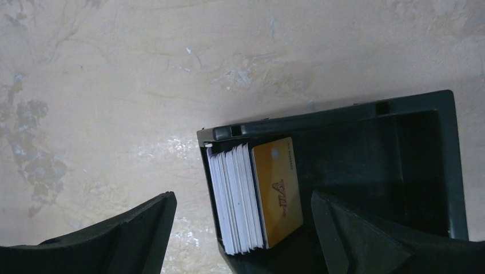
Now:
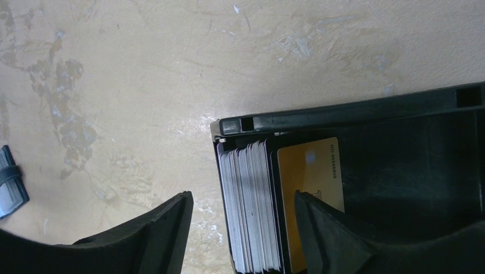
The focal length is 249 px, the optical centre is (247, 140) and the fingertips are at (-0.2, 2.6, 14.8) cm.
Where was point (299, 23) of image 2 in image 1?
[239, 59]
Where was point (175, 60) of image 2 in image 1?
[139, 94]
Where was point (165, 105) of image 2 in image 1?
[134, 133]
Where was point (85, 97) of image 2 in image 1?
[52, 133]
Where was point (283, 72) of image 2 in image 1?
[232, 97]
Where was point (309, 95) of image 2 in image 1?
[254, 113]
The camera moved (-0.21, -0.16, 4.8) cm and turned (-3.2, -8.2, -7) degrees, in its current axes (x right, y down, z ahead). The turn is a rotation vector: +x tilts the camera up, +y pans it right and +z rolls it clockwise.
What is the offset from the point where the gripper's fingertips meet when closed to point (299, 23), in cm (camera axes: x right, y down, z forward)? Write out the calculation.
Same point in image 1: (239, 59)
Lens distortion: small, but there's too little parallax to triangulate reliably
Depth ≈ 18.4 cm
Right of the camera = (x - centre x) · depth / focal length = (299 - 247) · 18.4 / 249 = 3.8 cm
Down from the camera = (y - centre y) · depth / focal length = (23 - 140) · 18.4 / 249 = -8.6 cm
Offset = (right, down, depth) - fingertips = (3.8, -8.6, 18.4) - (-0.2, 2.6, 14.8) = (4.0, -11.2, 3.6) cm
Would the fingertips close on that exact spot? no
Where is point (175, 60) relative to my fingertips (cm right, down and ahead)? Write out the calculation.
Same point in image 1: (139, 94)
Lens distortion: small
With the camera's turn undone = (139, 94) rotated by (3.2, 8.2, 7) degrees = (185, 72)
Parallax in y = 72 - 60 = 12 px
Pixels from centre = 72 - 140 = -68 px
Depth = (focal length · move down - pixels from centre · move ahead) / parallax = (249 · (-0.16) - (-68) · 4.8) / 12 = (-39.84 - (-326.4)) / 12 = 286.56 / 12 = 23.9 cm
Right of the camera = (x - centre x) · depth / focal length = (175 - 247) · 23.9 / 249 = -6.9 cm
Down from the camera = (y - centre y) · depth / focal length = (60 - 140) · 23.9 / 249 = -7.7 cm
Offset = (right, down, depth) - fingertips = (-6.9, -7.7, 23.9) - (-0.2, 2.6, 14.8) = (-6.7, -10.3, 9.1) cm
Would the fingertips close on that exact spot? no
